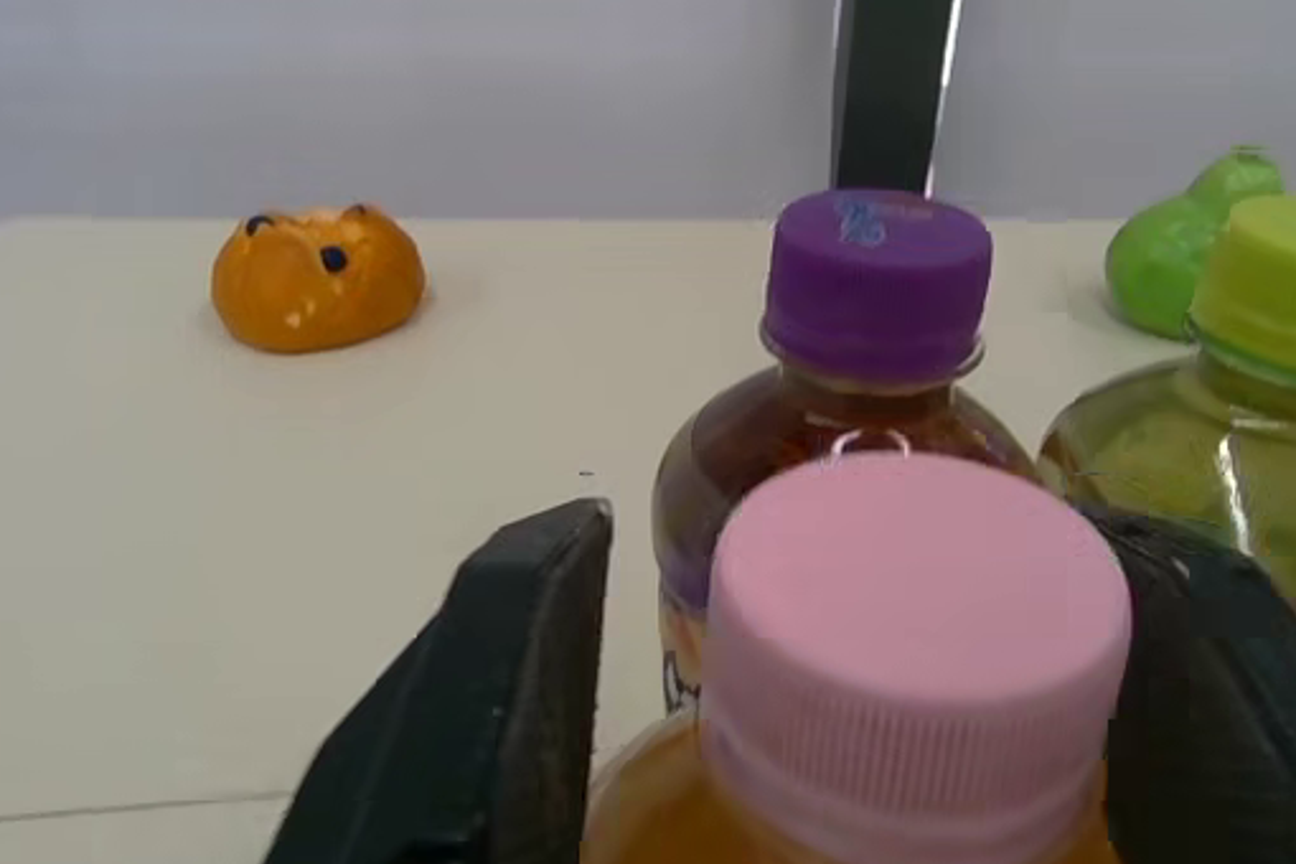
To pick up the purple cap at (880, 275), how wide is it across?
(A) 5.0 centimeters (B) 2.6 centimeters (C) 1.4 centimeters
(B) 2.6 centimeters
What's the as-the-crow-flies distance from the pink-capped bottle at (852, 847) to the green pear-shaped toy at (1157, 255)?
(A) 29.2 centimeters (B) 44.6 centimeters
(B) 44.6 centimeters
